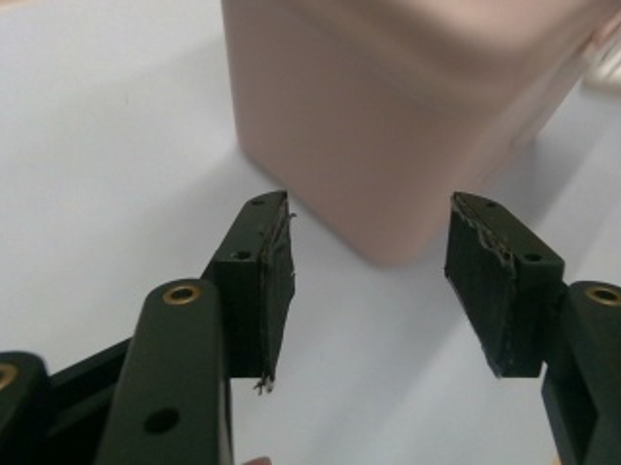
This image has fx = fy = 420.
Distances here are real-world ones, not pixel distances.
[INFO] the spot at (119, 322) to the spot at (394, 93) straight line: 17.6 centimetres
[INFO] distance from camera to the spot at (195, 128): 30.6 centimetres
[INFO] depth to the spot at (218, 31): 37.5 centimetres
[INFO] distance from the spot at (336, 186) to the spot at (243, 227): 14.9 centimetres
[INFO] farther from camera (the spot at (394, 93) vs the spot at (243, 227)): the spot at (394, 93)
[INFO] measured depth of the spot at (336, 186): 23.7 centimetres
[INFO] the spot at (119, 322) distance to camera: 22.4 centimetres
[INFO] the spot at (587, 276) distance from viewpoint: 26.2 centimetres
